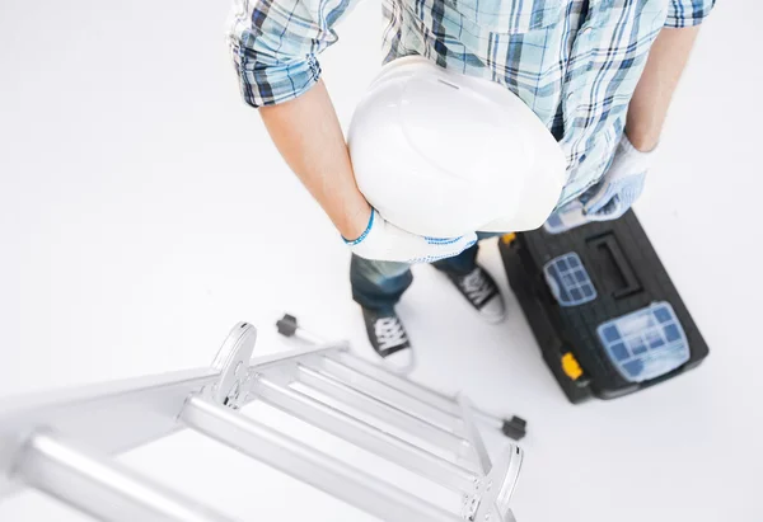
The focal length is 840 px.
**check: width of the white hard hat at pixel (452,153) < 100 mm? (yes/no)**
No.

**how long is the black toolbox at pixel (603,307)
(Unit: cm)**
Around 45.4 cm.

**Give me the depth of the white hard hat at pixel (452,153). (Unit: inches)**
Around 45.3 in.

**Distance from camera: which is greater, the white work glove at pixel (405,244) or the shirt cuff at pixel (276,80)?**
The white work glove.

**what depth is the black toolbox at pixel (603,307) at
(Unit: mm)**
Around 1742 mm.

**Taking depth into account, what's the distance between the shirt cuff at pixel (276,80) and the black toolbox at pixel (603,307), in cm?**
Around 97.5 cm.

